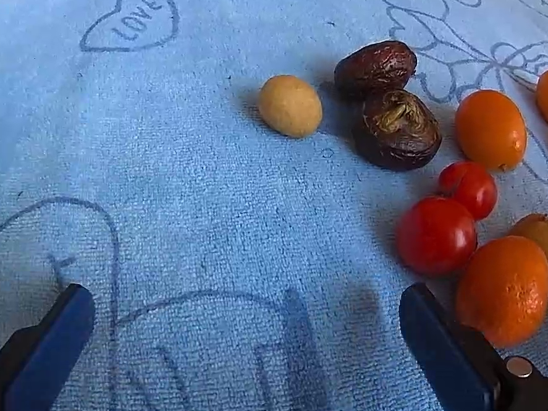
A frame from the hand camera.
If the small tan fruit located at [290, 107] were turned to face away from the orange located at [503, 288], which way would it face in the image, right or left?

left

Suppose a tracker confused the two and placed the orange located at [503, 288] at the small tan fruit located at [290, 107]'s location. In the image, is its error toward the right or left?

left

Compared with the small tan fruit located at [290, 107], does the orange located at [503, 288] need the focus ring turned more toward minimum focus?

yes

To touch the small tan fruit located at [290, 107], would the camera have to travel farther than the orange located at [503, 288] is from it?

yes

Turn the image a quarter turn counterclockwise. Which of the orange located at [503, 288] or the small tan fruit located at [290, 107] would then be further left?

the small tan fruit

